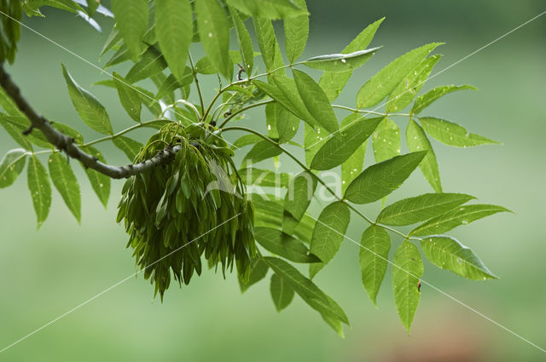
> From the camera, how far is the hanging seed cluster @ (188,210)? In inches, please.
About 18.3 in
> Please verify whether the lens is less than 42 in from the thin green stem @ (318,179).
Yes
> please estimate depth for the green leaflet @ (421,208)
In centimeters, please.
About 54.6 cm
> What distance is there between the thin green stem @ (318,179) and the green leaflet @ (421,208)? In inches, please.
About 3.1 in
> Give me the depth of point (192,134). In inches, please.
About 19.9 in
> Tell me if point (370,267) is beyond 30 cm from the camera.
Yes
